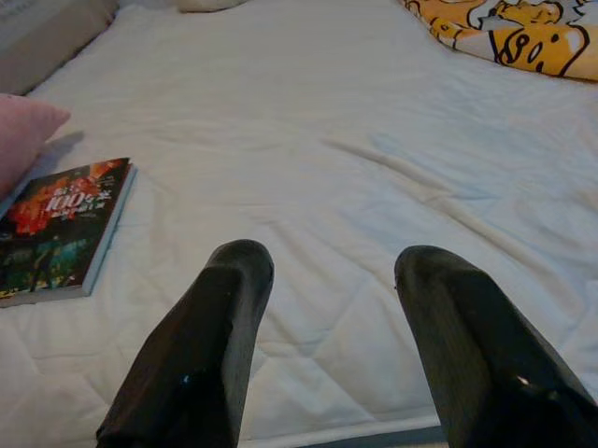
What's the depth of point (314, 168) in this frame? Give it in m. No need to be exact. approximately 0.44 m
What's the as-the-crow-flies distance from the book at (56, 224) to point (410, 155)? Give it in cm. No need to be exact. approximately 40 cm
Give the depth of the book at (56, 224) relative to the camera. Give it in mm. approximately 409 mm
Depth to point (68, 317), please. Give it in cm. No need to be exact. approximately 34 cm
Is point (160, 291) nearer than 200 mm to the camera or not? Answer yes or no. no
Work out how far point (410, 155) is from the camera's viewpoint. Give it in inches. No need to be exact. approximately 17 in
